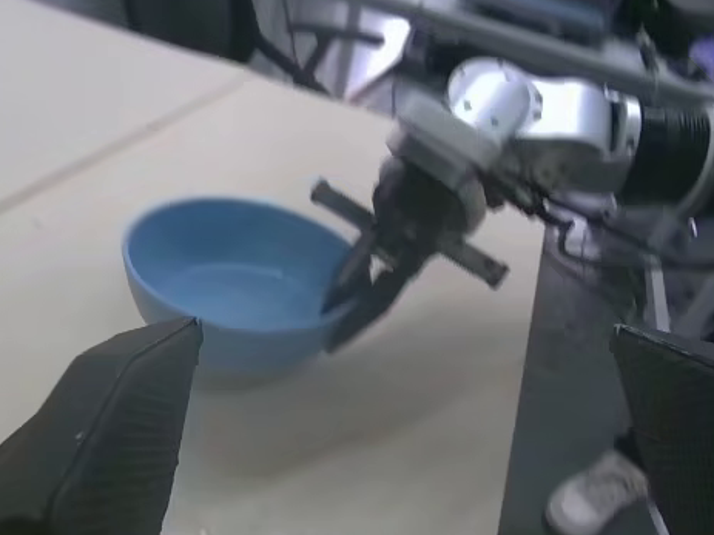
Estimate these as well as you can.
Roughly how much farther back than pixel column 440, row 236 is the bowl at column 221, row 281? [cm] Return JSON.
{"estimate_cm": 5.3}
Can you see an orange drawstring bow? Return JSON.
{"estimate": false}
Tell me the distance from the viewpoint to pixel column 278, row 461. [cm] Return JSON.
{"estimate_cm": 30.1}
